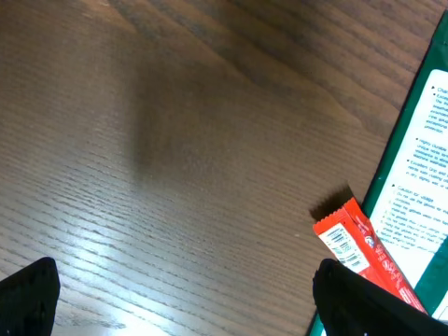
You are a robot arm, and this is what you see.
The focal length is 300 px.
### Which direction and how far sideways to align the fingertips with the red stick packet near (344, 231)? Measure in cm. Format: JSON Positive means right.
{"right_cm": 10.1}

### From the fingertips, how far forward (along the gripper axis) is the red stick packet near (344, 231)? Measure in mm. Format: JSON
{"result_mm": 82}

